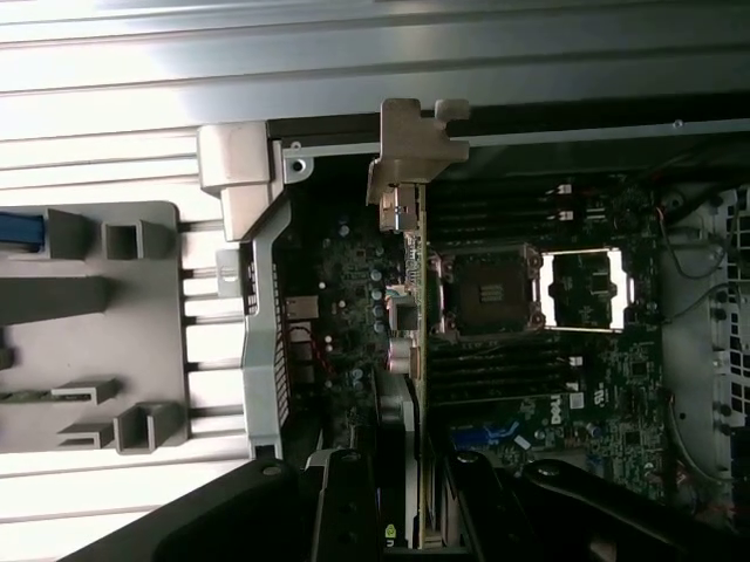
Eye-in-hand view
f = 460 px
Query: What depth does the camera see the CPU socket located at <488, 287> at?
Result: 37.4cm.
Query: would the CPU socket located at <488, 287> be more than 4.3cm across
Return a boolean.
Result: True
